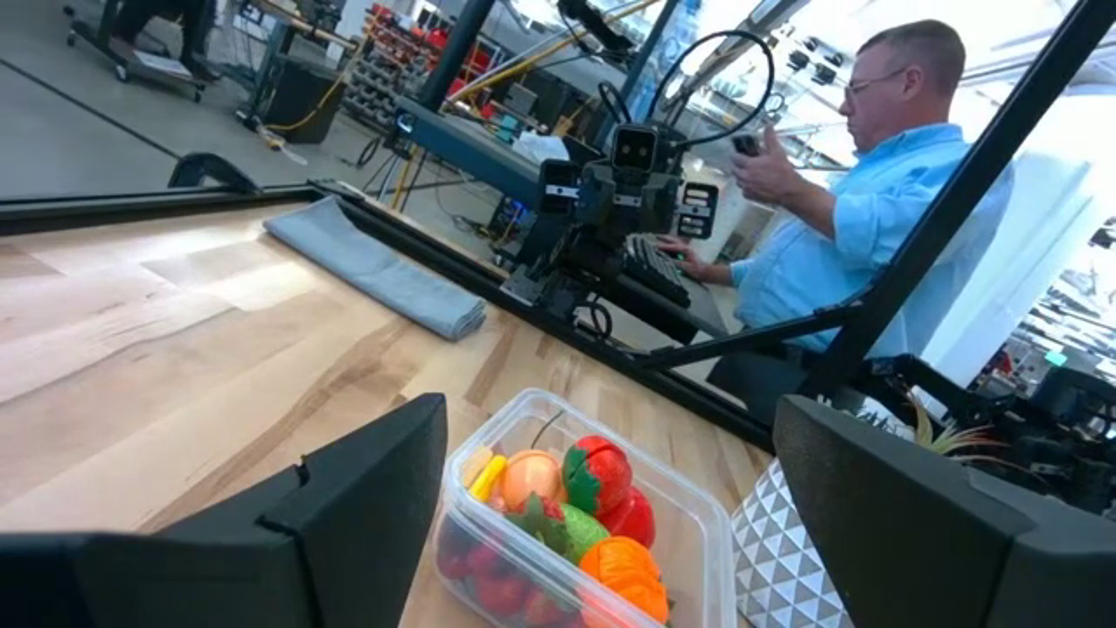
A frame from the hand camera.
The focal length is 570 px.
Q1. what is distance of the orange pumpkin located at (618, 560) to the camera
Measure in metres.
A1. Approx. 0.303 metres.

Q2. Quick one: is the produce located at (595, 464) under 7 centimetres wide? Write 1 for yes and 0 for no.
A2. 1

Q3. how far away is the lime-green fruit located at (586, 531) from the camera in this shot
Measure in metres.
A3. Approx. 0.325 metres.

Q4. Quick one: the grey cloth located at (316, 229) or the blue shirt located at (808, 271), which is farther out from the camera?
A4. The blue shirt.

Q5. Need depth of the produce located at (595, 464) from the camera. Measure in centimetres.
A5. Approx. 35.1 centimetres.

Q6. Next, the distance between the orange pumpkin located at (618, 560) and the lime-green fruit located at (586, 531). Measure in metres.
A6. Approx. 0.028 metres.

